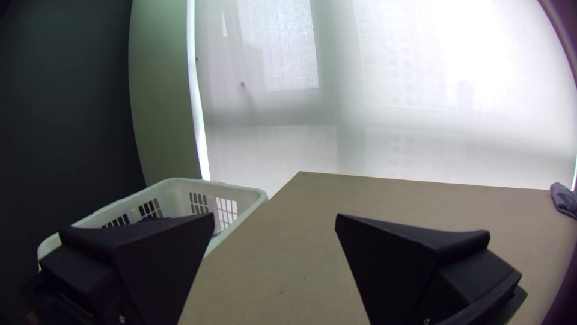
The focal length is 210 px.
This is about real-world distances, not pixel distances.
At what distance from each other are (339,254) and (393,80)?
0.458 meters

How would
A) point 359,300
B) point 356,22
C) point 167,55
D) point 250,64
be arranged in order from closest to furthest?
1. point 359,300
2. point 356,22
3. point 250,64
4. point 167,55

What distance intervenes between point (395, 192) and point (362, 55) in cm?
36.7

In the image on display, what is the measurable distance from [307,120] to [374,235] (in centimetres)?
54.4

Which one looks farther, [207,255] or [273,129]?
[273,129]

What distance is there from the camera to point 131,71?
0.860 metres

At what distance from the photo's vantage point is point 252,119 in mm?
659

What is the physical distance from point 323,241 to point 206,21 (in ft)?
2.637

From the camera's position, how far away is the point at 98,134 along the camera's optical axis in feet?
2.554

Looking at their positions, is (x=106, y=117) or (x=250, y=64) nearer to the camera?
(x=250, y=64)

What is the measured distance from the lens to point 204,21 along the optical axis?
616 mm

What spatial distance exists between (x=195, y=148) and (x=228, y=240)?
0.576 m

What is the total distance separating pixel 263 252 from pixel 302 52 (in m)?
0.525

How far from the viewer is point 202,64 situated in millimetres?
675

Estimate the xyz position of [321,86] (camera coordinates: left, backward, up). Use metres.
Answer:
(-0.134, -0.541, 0.223)

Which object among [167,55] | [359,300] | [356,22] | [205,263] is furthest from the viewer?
[167,55]

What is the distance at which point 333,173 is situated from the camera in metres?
0.600

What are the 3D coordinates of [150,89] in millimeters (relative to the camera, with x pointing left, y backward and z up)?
(598, -830, 371)

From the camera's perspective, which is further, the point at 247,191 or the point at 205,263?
the point at 247,191

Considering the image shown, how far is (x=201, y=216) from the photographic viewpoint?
0.088 meters

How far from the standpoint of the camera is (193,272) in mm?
79

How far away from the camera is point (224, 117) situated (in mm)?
702

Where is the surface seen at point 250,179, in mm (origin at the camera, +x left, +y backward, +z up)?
(81, -732, -44)
